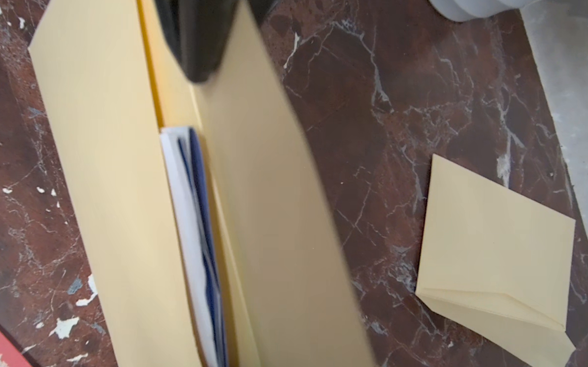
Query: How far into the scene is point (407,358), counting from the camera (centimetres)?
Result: It's roughly 28.1 centimetres from the lens.
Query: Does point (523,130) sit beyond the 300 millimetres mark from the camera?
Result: Yep
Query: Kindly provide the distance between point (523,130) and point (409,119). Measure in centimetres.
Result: Roughly 15.9 centimetres.
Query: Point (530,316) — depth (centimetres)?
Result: I'd estimate 37.1 centimetres.
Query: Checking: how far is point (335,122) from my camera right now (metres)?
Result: Looks like 0.258 metres.
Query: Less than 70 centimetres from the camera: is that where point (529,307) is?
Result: Yep
